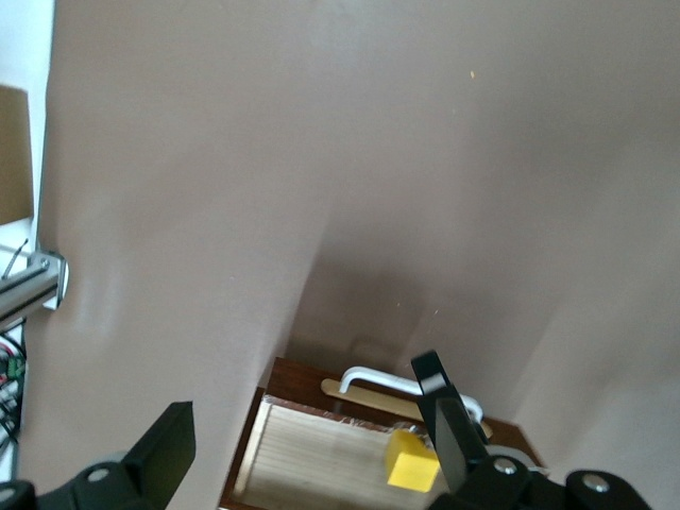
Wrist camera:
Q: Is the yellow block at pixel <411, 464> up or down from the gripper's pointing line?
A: Down
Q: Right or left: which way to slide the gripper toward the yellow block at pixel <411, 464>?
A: Right
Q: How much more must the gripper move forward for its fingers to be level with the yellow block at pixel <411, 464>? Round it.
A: Approx. 11 inches
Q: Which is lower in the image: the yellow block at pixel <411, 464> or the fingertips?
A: The yellow block at pixel <411, 464>
